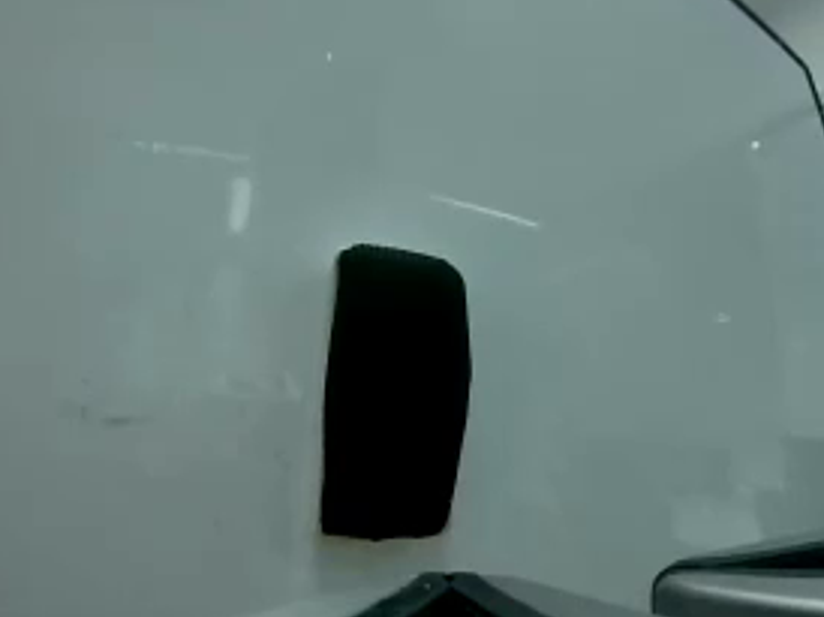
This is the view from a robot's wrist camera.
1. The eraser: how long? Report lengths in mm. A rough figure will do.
Around 120 millimeters long.
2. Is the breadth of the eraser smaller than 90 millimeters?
Yes.
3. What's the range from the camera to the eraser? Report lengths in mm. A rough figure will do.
About 179 millimeters from the camera.
